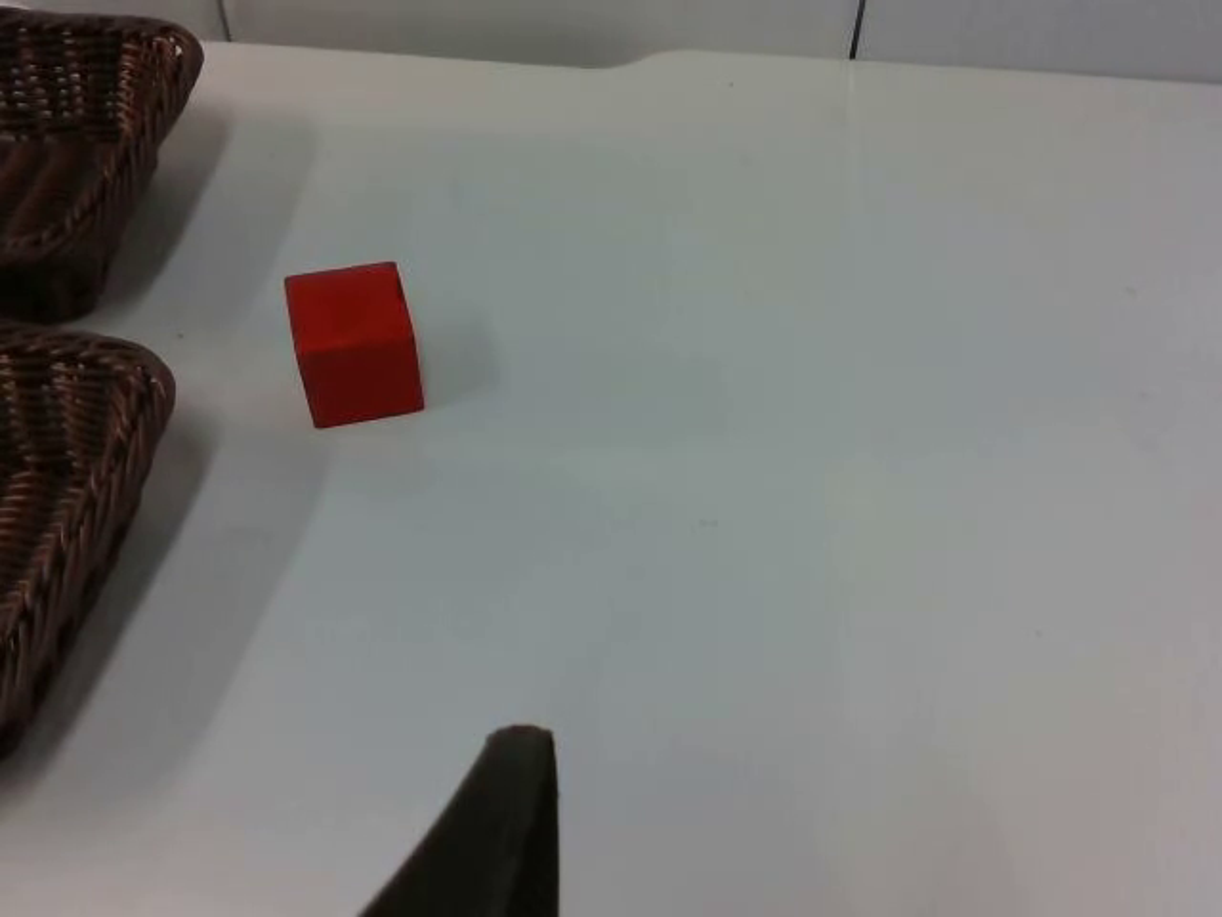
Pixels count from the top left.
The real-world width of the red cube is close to 5 centimetres.
